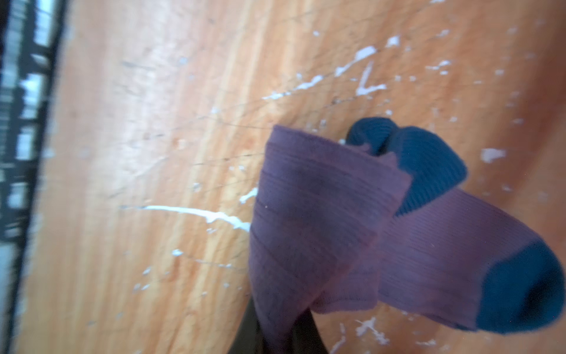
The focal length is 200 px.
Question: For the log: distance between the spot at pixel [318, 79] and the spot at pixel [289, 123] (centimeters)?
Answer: 2.4 centimeters

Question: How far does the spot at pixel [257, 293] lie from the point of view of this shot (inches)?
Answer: 2.7 inches

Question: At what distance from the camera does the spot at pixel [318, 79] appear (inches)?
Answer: 3.7 inches

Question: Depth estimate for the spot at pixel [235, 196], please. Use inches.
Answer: 3.9 inches

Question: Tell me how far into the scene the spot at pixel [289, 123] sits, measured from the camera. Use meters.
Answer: 0.096 meters

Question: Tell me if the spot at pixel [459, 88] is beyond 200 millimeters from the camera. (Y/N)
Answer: N

